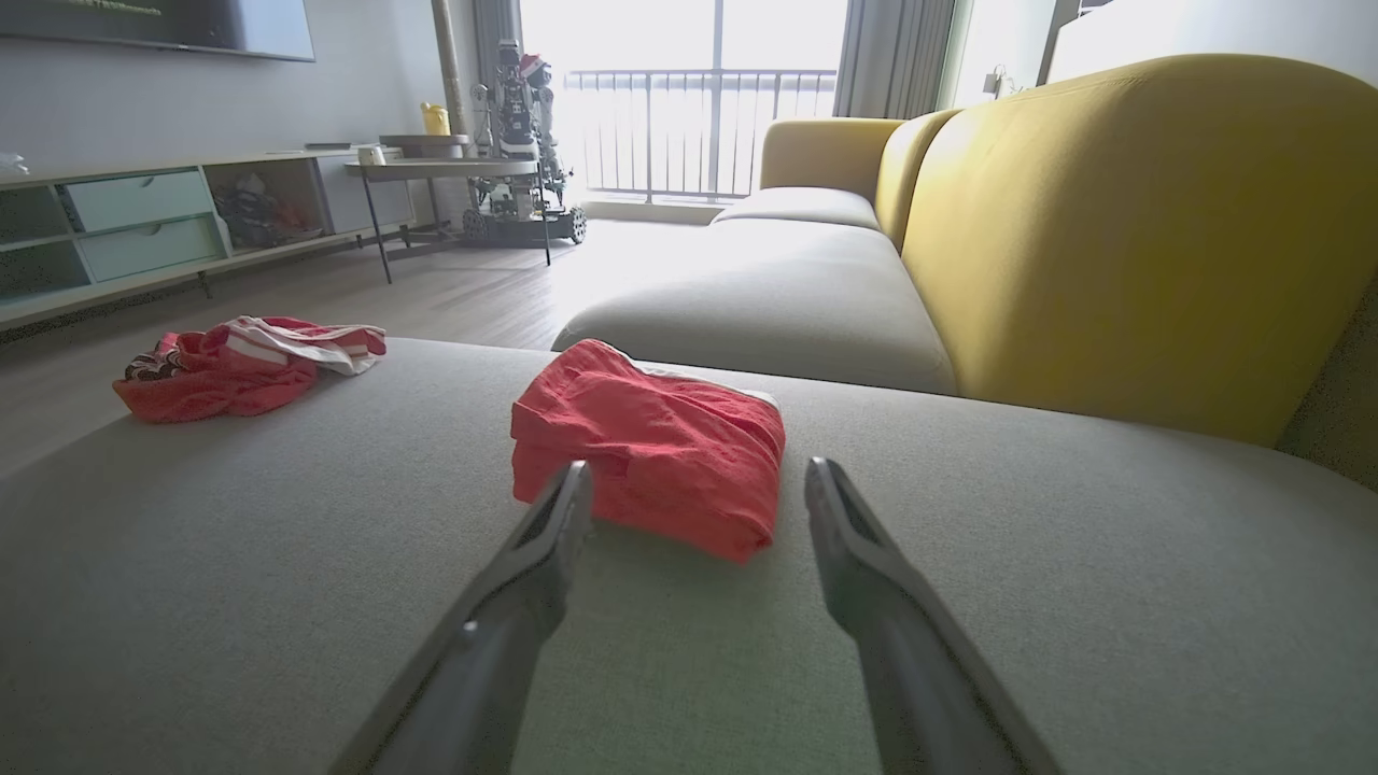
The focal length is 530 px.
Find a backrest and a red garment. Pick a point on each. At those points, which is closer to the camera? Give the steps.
Backrest: at (1141, 238), depth ≈ 45.8 cm
Red garment: at (676, 437), depth ≈ 27.5 cm
Comparison: 27.5 < 45.8
Closer to the camera: red garment
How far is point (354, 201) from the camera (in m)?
2.33
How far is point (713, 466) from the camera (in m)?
0.26
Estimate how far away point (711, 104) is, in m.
3.45
